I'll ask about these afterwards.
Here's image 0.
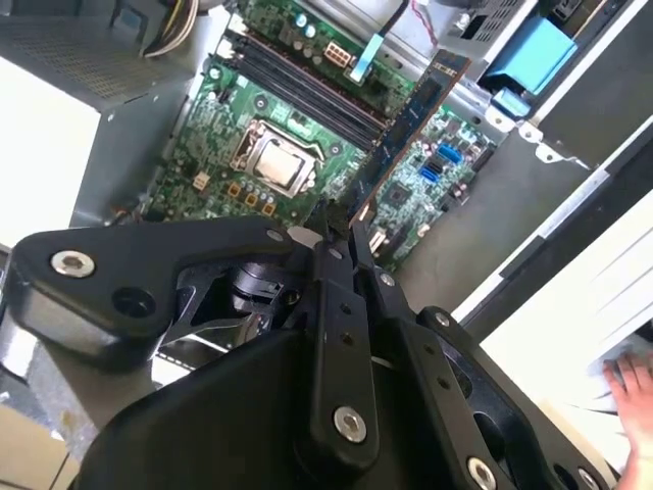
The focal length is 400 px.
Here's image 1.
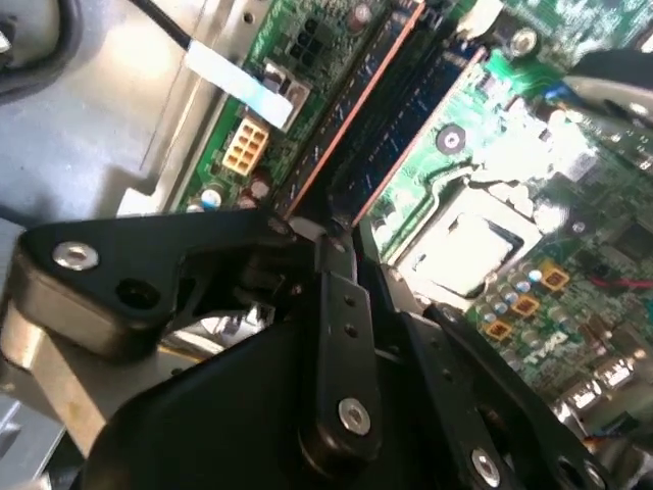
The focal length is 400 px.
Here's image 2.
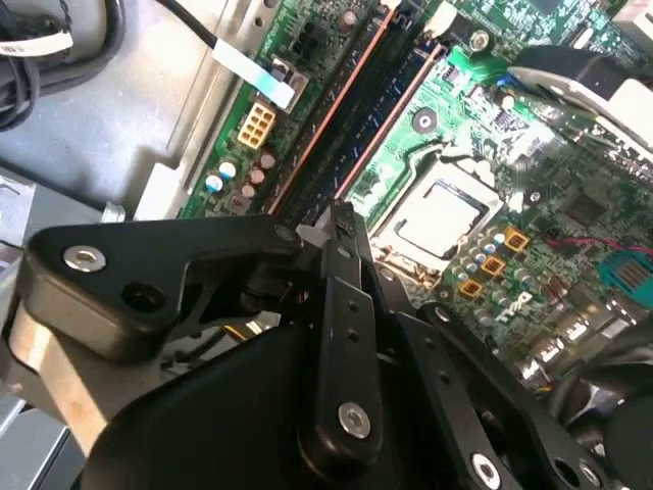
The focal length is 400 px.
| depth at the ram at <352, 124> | 18.3 centimeters |
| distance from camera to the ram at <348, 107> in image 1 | 11.9 centimeters |
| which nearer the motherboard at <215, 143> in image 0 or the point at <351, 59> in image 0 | the point at <351, 59> in image 0 |
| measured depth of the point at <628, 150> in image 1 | 13.4 centimeters |
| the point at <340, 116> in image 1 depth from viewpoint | 12.3 centimeters |
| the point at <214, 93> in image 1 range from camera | 15.6 centimeters |
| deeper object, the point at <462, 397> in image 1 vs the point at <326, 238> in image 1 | the point at <326, 238> in image 1 |
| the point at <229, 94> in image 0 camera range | 34.0 centimeters |
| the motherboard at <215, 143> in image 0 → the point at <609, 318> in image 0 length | 48.2 centimeters |
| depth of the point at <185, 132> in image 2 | 20.4 centimeters |
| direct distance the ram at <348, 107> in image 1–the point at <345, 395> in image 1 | 8.4 centimeters |
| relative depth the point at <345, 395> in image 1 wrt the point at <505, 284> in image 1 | -12.2 centimeters |
